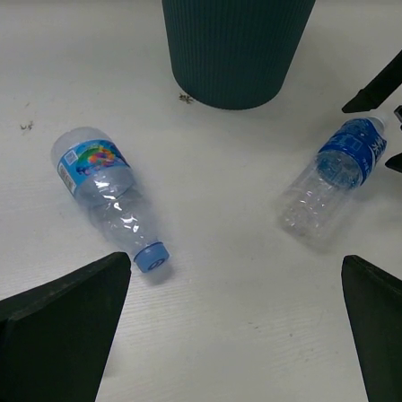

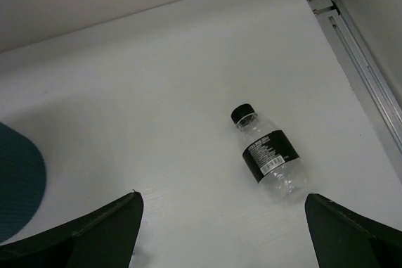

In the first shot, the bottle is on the left.
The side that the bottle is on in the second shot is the right.
